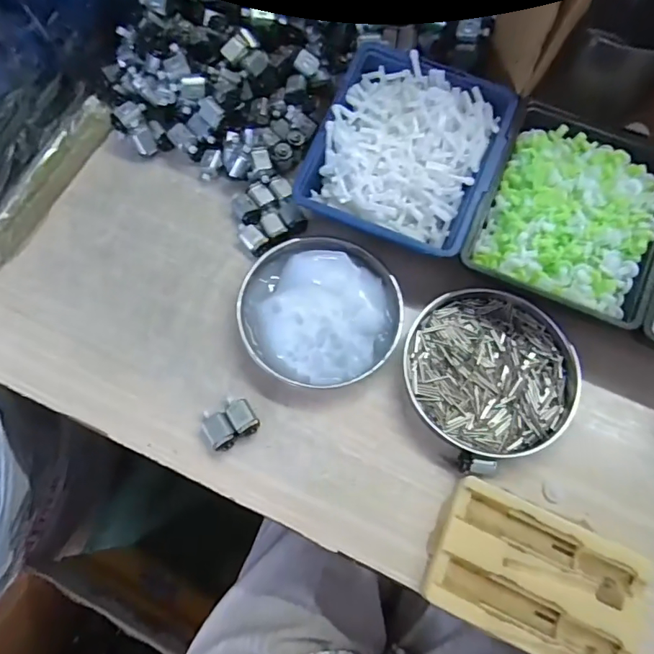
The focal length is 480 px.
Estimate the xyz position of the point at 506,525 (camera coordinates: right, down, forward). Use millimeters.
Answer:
(129, 142, 346)

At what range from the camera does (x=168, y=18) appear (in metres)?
0.45

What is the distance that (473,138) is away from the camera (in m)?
0.40

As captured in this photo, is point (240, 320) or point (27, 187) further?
point (27, 187)

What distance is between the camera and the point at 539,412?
0.38 meters

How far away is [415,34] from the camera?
0.47 meters

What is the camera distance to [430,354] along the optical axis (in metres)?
0.40

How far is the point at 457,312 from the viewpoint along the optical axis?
40.9 centimetres

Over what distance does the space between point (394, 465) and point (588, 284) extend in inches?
8.21

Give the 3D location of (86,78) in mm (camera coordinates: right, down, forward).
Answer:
(-227, -235, 456)

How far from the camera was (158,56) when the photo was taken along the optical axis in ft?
1.41

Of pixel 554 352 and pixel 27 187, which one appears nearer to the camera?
pixel 554 352

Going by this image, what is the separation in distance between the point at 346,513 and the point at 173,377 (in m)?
0.17

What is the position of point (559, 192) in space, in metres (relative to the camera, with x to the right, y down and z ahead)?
(0.185, -0.107, 0.385)

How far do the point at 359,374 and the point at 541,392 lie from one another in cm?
14.8

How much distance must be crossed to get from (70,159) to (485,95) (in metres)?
0.38

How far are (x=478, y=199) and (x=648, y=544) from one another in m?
0.29

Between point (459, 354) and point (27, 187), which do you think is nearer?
point (459, 354)

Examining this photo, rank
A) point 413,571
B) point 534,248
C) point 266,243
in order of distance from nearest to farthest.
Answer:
point 413,571 → point 534,248 → point 266,243

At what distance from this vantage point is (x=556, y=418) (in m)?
0.38

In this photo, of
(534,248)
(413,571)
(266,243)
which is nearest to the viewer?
(413,571)

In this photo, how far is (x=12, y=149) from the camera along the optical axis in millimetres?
426

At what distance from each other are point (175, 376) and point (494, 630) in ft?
0.96
